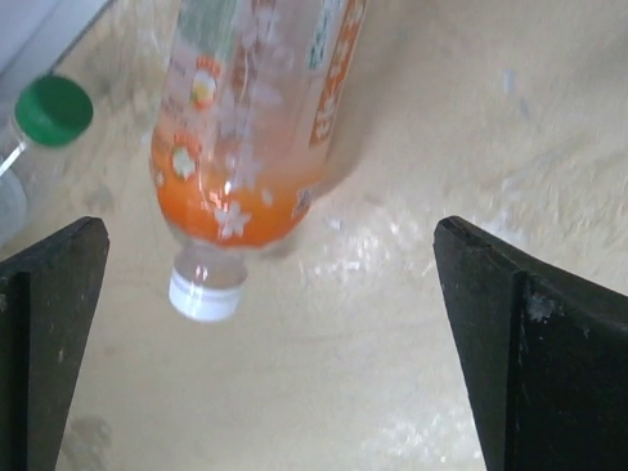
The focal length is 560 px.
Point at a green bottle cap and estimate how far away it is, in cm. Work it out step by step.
Pixel: (54, 110)
Edges: (27, 137), (77, 87)
Apparent span = sqrt((77 - 27)**2 + (137 - 87)**2) = 71 px
Physical span ~ 3.1 cm
Distance from the camera = focal length * physical span / apparent span = 560 * 3.1 / 71 = 24.5 cm
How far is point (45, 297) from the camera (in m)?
0.11
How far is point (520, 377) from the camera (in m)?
0.10
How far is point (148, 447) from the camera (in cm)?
32.7
